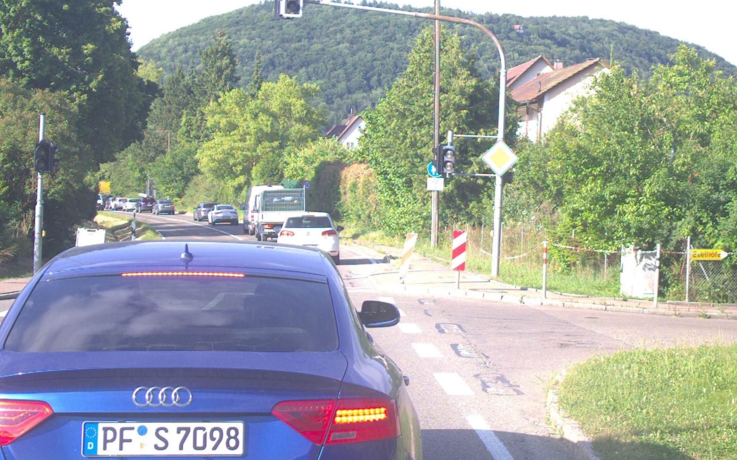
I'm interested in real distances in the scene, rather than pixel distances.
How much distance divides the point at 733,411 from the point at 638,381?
147 cm

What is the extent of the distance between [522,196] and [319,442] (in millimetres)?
40786

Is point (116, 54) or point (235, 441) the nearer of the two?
point (235, 441)

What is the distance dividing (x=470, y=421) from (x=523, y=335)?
8.18m

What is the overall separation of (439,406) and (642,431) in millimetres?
2417

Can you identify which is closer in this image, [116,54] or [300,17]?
[300,17]

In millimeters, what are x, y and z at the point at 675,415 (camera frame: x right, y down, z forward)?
(2226, 1332, 10263)

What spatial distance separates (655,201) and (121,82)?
47914mm

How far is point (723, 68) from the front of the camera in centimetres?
2877

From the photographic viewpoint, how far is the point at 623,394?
1098 cm

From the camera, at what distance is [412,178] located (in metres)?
56.3

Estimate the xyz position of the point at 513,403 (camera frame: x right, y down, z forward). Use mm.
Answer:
(1182, 1412, 11565)

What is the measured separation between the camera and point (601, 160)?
28.3 meters

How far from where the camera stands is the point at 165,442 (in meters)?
4.58

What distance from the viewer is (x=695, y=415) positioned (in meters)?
10.2

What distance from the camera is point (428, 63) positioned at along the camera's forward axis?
178ft

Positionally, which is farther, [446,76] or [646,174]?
[446,76]

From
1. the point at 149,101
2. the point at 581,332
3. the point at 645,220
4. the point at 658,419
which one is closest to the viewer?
the point at 658,419

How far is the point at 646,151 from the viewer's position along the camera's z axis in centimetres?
2725

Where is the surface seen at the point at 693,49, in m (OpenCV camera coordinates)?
(6.53, -3.60, 28.48)

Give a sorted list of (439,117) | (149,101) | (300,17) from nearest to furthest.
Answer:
(300,17) → (439,117) → (149,101)

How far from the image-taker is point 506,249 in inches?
1727

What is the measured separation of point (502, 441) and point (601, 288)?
757 inches
